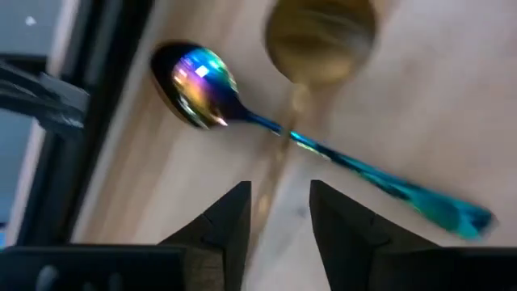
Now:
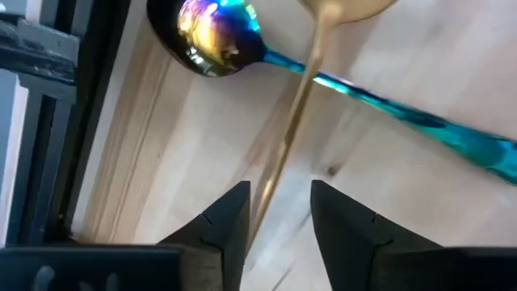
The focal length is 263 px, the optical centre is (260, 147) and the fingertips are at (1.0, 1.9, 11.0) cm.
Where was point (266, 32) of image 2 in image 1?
[247, 93]
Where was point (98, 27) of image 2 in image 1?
[106, 79]
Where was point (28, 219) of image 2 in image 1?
[36, 226]
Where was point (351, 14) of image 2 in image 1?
[320, 79]
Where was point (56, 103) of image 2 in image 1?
[65, 139]
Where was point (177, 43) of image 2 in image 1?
[173, 94]
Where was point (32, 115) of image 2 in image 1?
[46, 148]
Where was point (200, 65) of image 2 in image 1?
[191, 115]
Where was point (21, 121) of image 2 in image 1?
[36, 151]
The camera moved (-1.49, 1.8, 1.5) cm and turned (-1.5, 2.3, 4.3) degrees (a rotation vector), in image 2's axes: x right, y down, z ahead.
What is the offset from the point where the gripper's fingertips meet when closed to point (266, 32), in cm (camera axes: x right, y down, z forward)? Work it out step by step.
Same point in image 1: (247, 93)
Lens distortion: small
Without the rotation = (247, 93) rotated by (1.5, -2.3, -4.3) degrees = (232, 87)
Disparity in y = 87 - 32 = 55 px
Pixels from centre = 87 - 147 = -60 px
Depth = (focal length * move down - pixels from centre * move ahead) / disparity = (263 * 1.8 - (-60) * 1.5) / 55 = (473.4 - (-90)) / 55 = 563.4 / 55 = 10.2 cm
Right of the camera = (x - centre x) * depth / focal length = (266 - 260) * 10.2 / 263 = 0.2 cm
Down from the camera = (y - centre y) * depth / focal length = (32 - 147) * 10.2 / 263 = -4.5 cm
Offset = (right, down, depth) - fingertips = (0.2, -4.5, 10.2) - (1.0, 1.9, 11.0) = (-0.8, -6.4, -0.8) cm
Would closing now pinch that exact spot? no
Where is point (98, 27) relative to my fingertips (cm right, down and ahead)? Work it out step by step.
Same point in image 1: (106, 79)
Lens distortion: small
Without the rotation = (106, 79) rotated by (1.5, -2.3, -4.3) degrees = (85, 82)
Disparity in y = 82 - 27 = 55 px
Pixels from centre = 82 - 147 = -65 px
Depth = (focal length * move down - pixels from centre * move ahead) / disparity = (263 * 1.8 - (-65) * 1.5) / 55 = (473.4 - (-97.5)) / 55 = 570.9 / 55 = 10.4 cm
Right of the camera = (x - centre x) * depth / focal length = (98 - 260) * 10.4 / 263 = -6.4 cm
Down from the camera = (y - centre y) * depth / focal length = (27 - 147) * 10.4 / 263 = -4.7 cm
Offset = (right, down, depth) - fingertips = (-6.4, -4.7, 10.4) - (1.0, 1.9, 11.0) = (-7.4, -6.6, -0.6) cm
Would closing now pinch that exact spot? no
